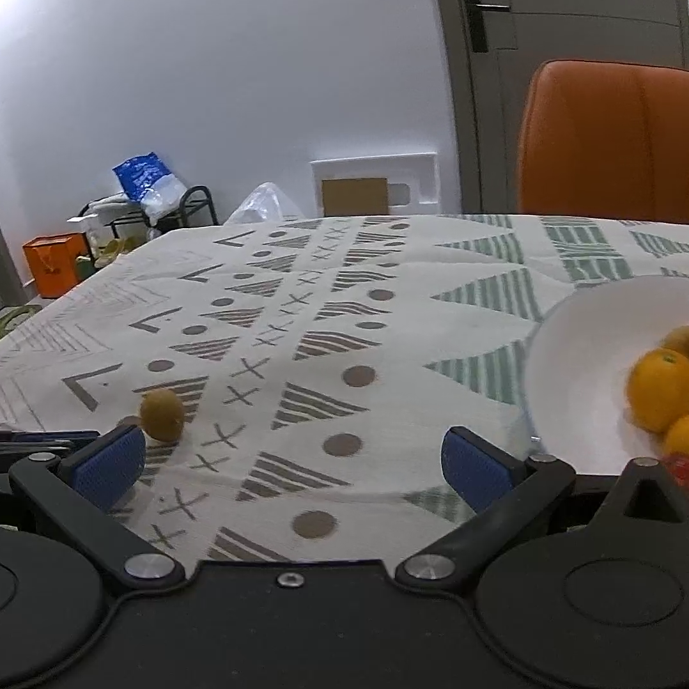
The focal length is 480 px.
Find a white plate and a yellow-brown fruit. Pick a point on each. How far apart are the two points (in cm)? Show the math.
White plate: at (590, 333), depth ≈ 21.1 cm
Yellow-brown fruit: at (161, 414), depth ≈ 23.9 cm
Gap in the image plane ≈ 22.6 cm
Depth gap = 23.9 - 21.1 = 2.8 cm
Distance = sqrt(gap in the image plane^2 + depth gap^2) = sqrt(22.6^2 + 2.8^2) = 22.8 cm
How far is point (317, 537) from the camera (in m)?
0.18
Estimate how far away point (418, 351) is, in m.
0.27
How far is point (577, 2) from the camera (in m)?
1.07
